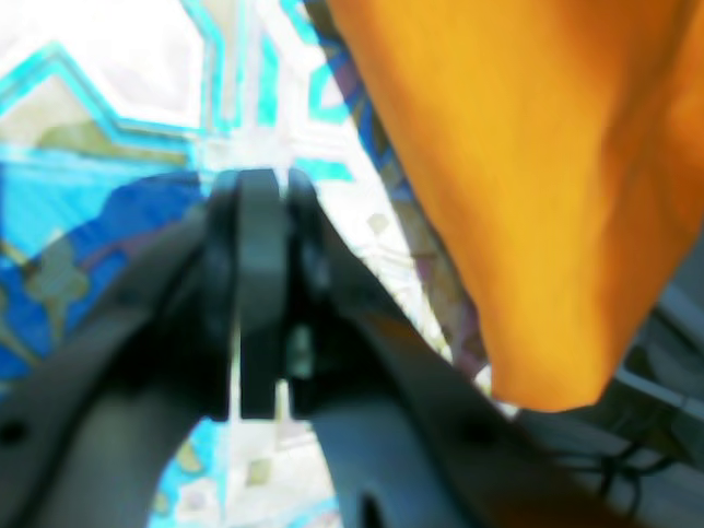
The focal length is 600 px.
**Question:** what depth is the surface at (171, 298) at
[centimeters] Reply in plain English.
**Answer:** Roughly 8.6 centimeters from the viewpoint.

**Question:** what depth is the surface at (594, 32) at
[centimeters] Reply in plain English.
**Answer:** Roughly 16.6 centimeters from the viewpoint.

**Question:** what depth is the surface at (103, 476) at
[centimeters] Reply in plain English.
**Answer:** Roughly 7.0 centimeters from the viewpoint.

